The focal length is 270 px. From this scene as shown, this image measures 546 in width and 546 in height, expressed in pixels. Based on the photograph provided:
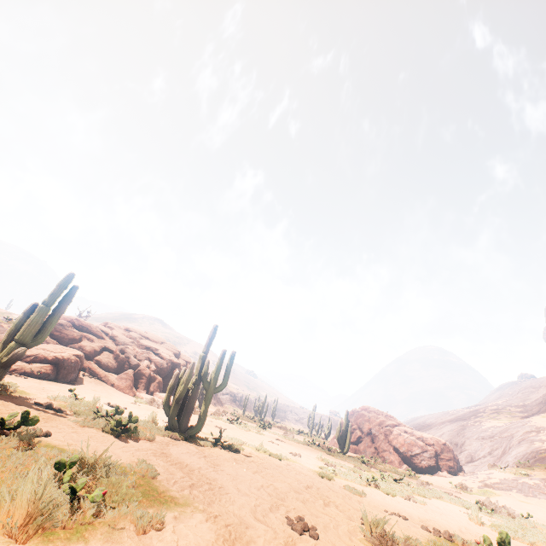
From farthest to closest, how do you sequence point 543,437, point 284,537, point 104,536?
point 543,437 > point 284,537 > point 104,536

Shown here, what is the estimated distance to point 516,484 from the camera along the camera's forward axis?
66.8 ft

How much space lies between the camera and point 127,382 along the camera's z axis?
685 inches

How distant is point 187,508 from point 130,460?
2025mm

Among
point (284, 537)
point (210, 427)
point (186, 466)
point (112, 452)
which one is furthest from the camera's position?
point (210, 427)

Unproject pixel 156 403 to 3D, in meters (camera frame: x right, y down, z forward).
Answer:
(-6.32, 7.06, 14.80)

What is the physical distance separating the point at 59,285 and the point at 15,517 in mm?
7441

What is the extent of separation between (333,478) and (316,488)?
91.2 inches

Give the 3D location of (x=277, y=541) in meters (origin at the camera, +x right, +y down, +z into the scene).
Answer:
(0.06, 3.43, 3.49)

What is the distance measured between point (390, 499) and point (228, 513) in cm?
742

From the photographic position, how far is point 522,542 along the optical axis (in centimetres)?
793

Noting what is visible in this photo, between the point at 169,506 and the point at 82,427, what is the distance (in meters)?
4.30

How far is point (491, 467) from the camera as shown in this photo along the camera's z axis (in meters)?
24.2

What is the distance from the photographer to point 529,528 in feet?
33.3

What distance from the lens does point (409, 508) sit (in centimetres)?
819

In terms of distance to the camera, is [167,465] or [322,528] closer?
[322,528]

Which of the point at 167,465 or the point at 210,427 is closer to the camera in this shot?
the point at 167,465

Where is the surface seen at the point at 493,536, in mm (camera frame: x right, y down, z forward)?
(6254, 7464, 7742)

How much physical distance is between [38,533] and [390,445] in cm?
3037

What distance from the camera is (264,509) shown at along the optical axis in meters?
4.52

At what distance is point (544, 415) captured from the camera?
40781 mm

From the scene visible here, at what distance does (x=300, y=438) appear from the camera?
88.0 feet

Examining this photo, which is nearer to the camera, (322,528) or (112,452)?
(322,528)
